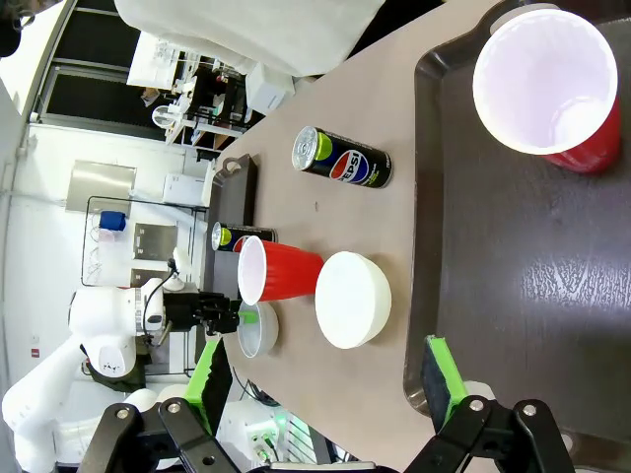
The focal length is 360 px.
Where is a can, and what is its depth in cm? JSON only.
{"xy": [322, 153], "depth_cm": 36.6}
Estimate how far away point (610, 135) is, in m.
0.155
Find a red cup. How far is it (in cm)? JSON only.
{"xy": [277, 271], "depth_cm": 46.8}
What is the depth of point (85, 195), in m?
3.994
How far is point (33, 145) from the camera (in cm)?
364.3
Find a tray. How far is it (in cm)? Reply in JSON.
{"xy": [523, 268], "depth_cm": 27.2}
